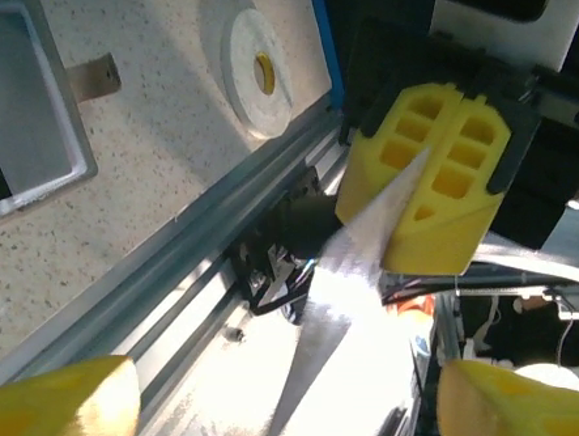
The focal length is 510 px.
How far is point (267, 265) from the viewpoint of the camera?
46.4cm

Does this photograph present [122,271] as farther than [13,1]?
Yes

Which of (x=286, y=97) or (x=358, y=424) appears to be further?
(x=358, y=424)

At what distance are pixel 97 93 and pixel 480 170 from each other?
0.739ft

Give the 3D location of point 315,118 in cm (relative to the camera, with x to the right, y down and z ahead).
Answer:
(3.2, -12.2, 62.4)

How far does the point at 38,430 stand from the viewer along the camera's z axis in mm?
66

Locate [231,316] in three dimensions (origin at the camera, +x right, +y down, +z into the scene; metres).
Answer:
(-0.048, 0.081, 0.425)

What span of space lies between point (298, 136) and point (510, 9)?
41.3cm

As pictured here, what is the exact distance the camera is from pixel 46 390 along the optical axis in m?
0.076

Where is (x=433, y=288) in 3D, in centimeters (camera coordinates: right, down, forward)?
(20.7, 10.1, 74.2)

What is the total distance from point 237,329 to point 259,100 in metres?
0.209

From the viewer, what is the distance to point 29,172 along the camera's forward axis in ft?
0.822

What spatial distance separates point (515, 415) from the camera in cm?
7.0

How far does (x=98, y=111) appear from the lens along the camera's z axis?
0.307 metres

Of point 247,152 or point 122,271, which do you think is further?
point 247,152

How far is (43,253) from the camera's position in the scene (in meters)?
0.266

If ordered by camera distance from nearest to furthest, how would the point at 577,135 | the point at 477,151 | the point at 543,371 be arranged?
the point at 477,151
the point at 577,135
the point at 543,371

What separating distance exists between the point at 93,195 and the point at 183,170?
0.091 metres

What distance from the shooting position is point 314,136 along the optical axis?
0.614m

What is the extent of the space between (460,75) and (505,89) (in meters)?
0.018

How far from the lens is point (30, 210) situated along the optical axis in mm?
261

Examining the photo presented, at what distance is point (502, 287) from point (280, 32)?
455 mm

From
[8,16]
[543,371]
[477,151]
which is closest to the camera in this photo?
[477,151]
